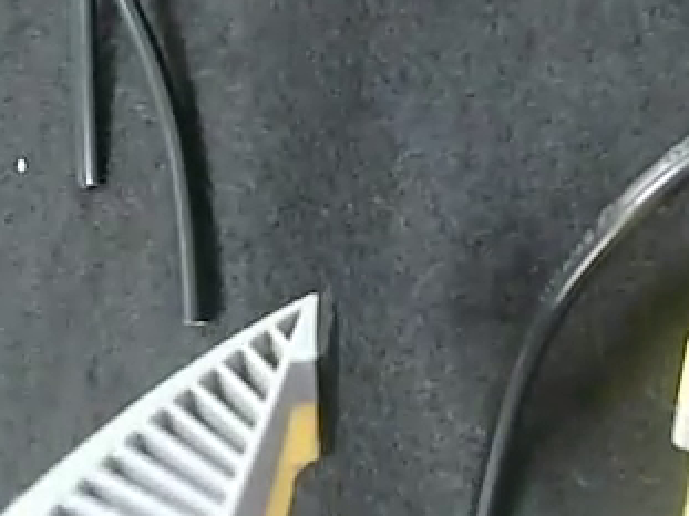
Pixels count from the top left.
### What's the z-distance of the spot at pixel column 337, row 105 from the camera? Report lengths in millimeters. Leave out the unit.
151

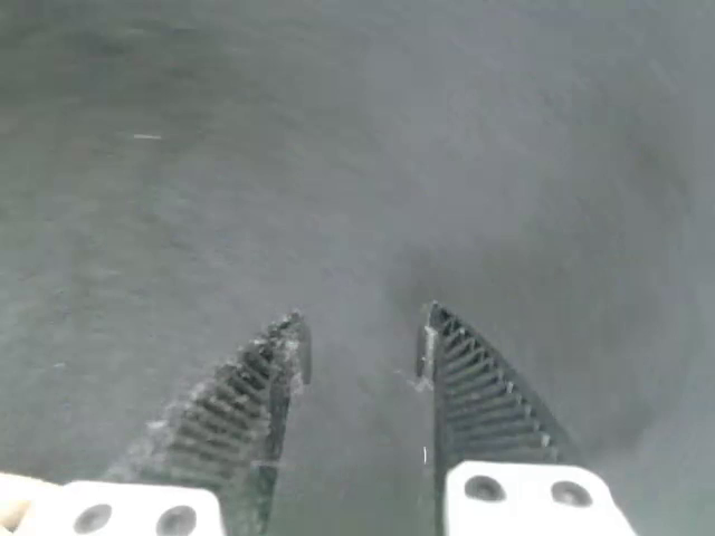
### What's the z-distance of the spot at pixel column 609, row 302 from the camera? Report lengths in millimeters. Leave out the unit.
206

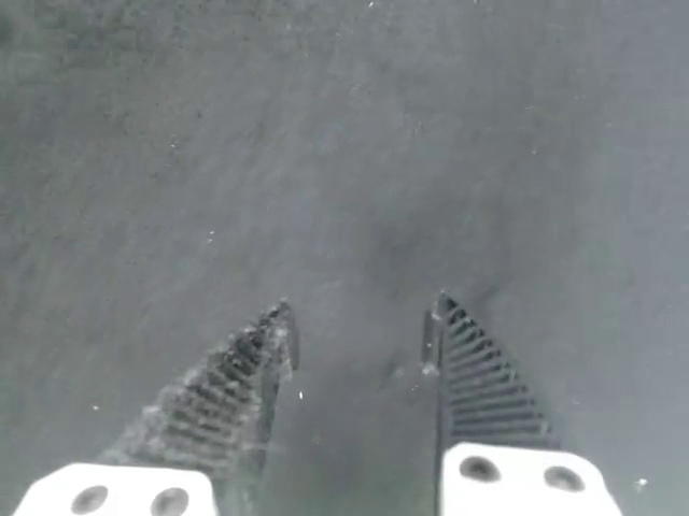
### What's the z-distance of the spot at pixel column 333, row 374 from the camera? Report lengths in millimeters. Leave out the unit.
221

